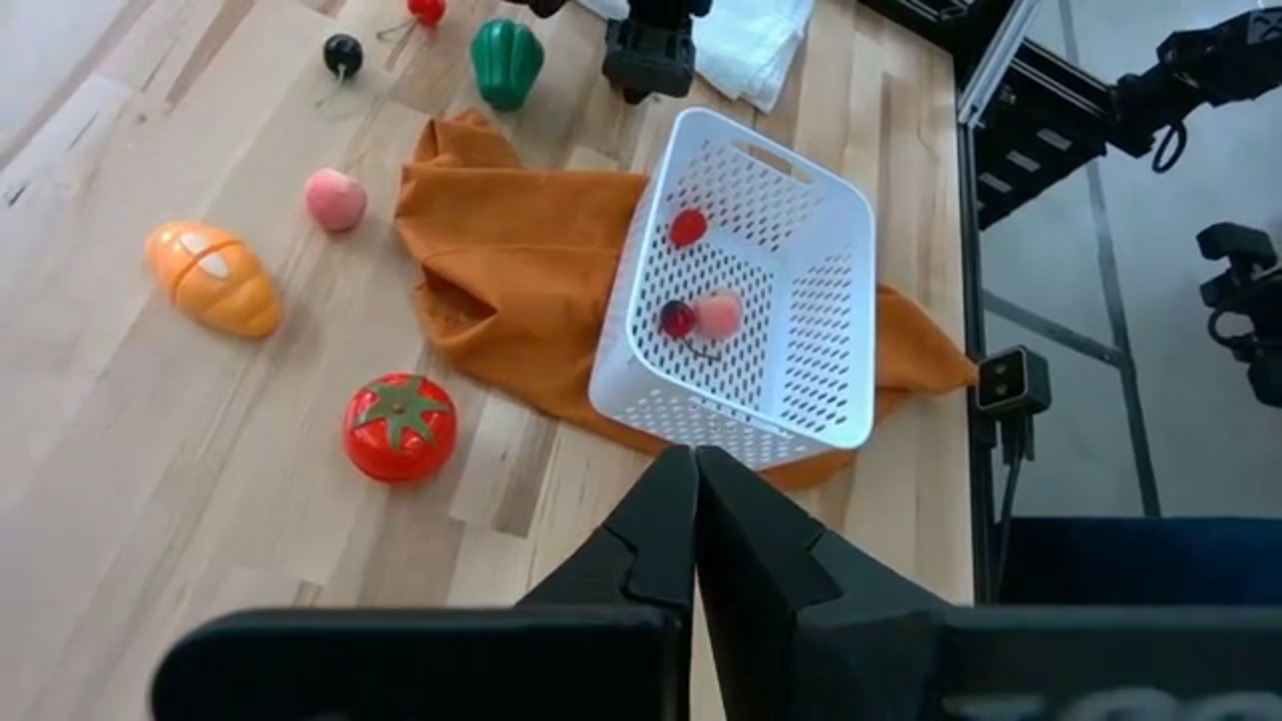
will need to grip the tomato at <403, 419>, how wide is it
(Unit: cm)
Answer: about 5.2 cm
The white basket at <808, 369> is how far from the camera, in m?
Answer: about 0.423 m
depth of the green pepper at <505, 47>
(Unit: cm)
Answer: about 43.1 cm
